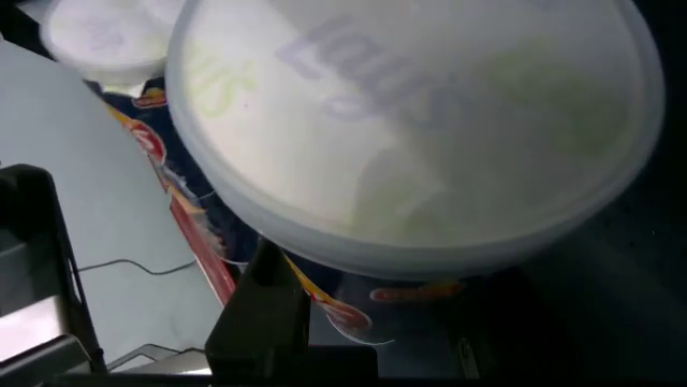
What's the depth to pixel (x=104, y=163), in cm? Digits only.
138.3
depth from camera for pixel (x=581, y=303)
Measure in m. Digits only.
0.312
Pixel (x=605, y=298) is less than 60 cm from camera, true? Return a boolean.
True
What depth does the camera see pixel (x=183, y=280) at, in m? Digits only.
1.219
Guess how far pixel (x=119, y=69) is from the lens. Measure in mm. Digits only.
129
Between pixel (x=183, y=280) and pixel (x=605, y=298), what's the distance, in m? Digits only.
1.214
